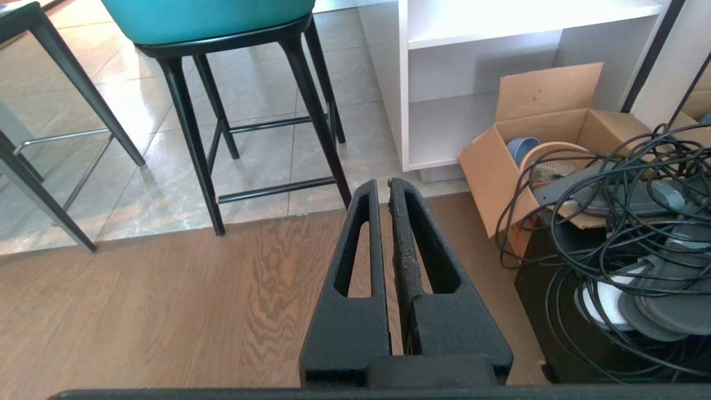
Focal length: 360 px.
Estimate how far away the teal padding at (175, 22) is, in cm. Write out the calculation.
True size ≈ 30.5 cm
Edge pixels: (116, 22), (285, 22)
Size in the image = 285 − 116 = 169 px
Distance from the camera = focal length × true size ÷ size in the image = 360 × 30.5 ÷ 169 = 65.0 cm
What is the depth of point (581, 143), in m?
0.94
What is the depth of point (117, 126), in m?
1.22
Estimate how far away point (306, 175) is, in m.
1.20
